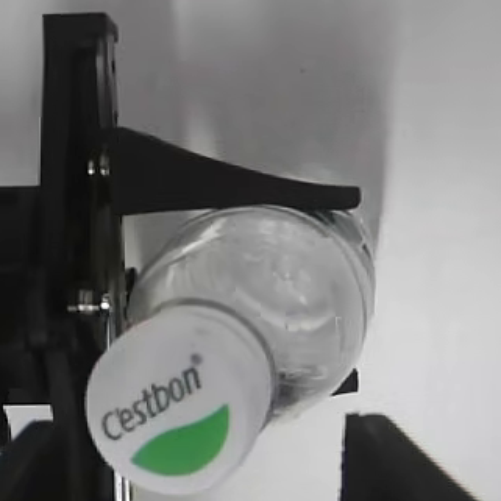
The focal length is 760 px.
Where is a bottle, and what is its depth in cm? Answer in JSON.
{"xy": [188, 411], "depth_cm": 13.6}
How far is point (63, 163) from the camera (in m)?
0.21
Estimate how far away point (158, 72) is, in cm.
29.3
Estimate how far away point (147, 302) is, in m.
0.19
